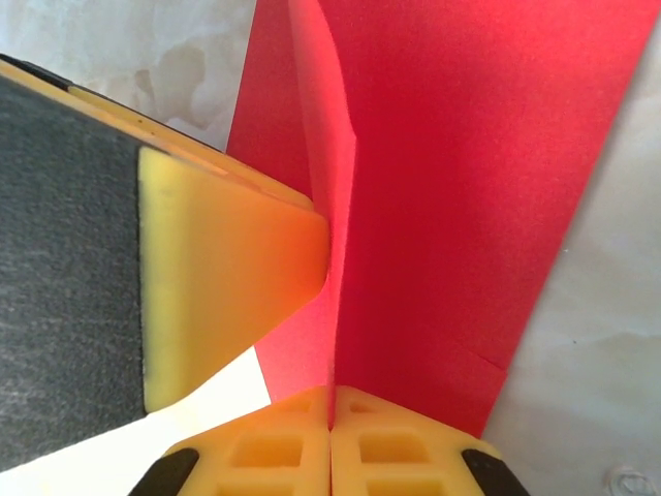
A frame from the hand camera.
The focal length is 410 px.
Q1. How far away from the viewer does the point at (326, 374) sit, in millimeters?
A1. 101 mm.

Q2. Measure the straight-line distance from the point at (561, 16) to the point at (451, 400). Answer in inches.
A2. Just about 3.0 in.

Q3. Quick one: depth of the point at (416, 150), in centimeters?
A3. Its depth is about 8.7 cm.

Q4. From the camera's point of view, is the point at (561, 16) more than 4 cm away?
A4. yes

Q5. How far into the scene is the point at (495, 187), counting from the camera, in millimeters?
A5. I'd say 79 mm.

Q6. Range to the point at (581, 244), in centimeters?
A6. 7.3 cm, roughly.

